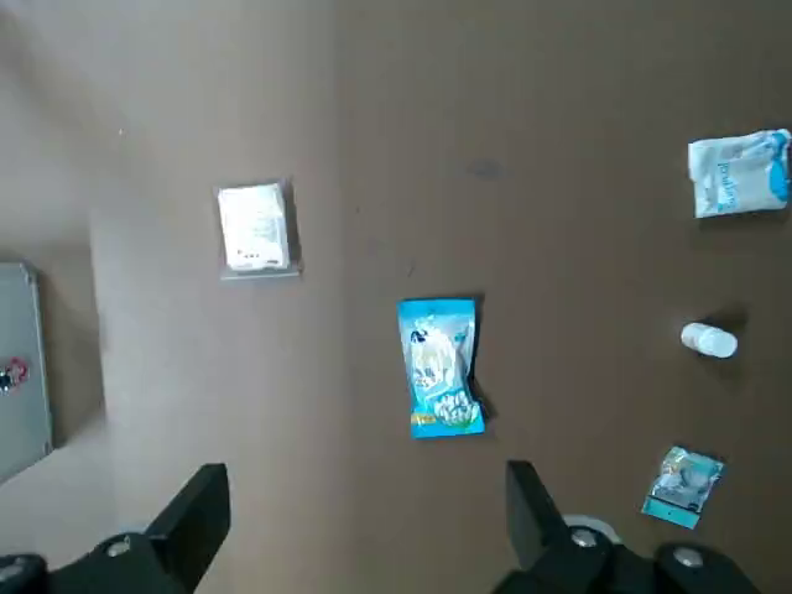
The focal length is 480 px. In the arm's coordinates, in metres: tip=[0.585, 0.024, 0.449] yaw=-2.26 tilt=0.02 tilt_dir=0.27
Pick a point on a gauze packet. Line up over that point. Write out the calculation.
Gauze packet: at (436, 327)
Spot straight below the gripper: (397, 306)
Offset right in the picture ≈ 0.047 m
Offset up in the picture ≈ -0.026 m
Picture right, in the arm's axes = (cos(yaw), sin(yaw)) = (cos(-2.26), sin(-2.26)) = (-0.636, -0.772)
Picture up, in the arm's axes = (-sin(yaw), cos(yaw)) = (0.772, -0.636)
Move = offset right * picture right + offset up * picture up = 0.047 * (-0.636, -0.772) + (-0.026) * (0.772, -0.636) = (-0.050, -0.020) m
Goal = tip + move = (0.585, 0.024) + (-0.050, -0.020) = (0.535, 0.004) m
Distance to move = sqrt((-0.050)^2 + (-0.020)^2) = 0.054 m
Lined up to begin with (within 0.02 m)? 0.054 >= 0.02, so no
